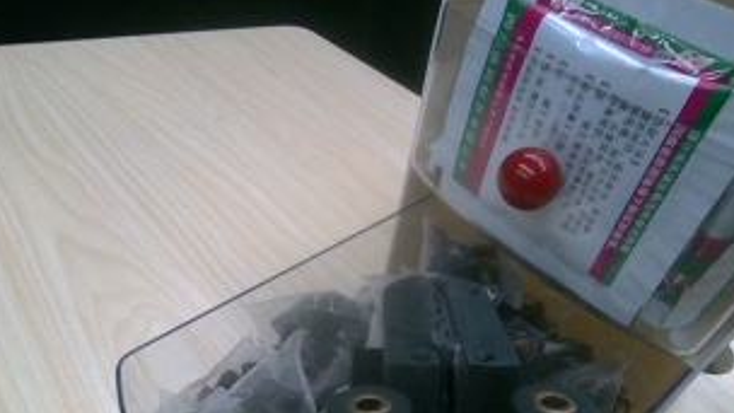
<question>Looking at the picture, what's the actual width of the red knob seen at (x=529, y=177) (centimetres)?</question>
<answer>approx. 1.7cm</answer>
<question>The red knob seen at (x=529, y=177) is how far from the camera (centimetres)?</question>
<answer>approx. 14.1cm</answer>
